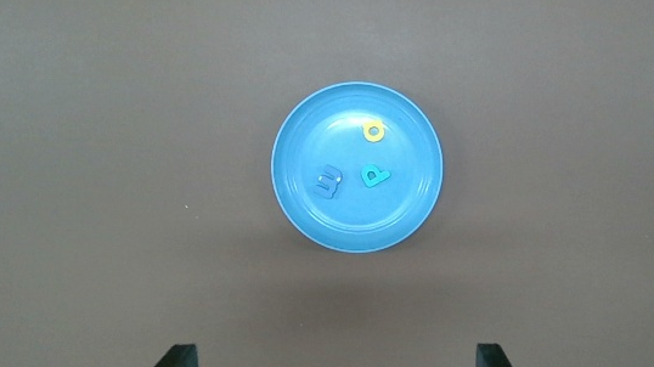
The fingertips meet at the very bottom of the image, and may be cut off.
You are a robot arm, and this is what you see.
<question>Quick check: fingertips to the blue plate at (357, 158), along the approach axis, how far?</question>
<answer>40.0 centimetres forward.</answer>
